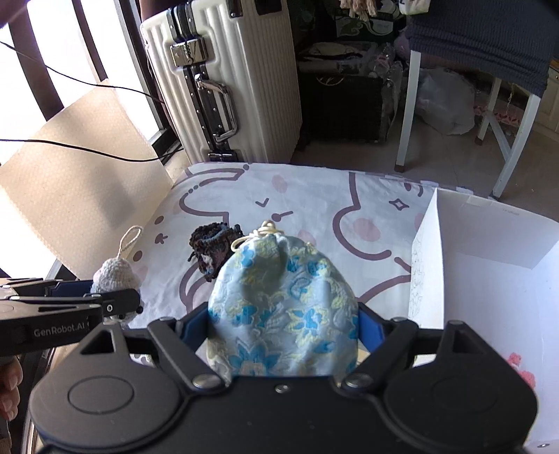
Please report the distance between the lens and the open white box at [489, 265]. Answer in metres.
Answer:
About 0.320 metres
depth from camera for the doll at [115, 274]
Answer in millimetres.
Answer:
About 166 millimetres
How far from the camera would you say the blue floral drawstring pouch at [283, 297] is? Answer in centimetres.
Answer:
About 12.0 centimetres
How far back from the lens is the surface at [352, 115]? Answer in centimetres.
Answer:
About 73.7 centimetres
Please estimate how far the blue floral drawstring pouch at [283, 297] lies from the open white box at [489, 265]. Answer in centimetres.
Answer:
About 38.4 centimetres
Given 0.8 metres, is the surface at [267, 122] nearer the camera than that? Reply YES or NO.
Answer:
YES
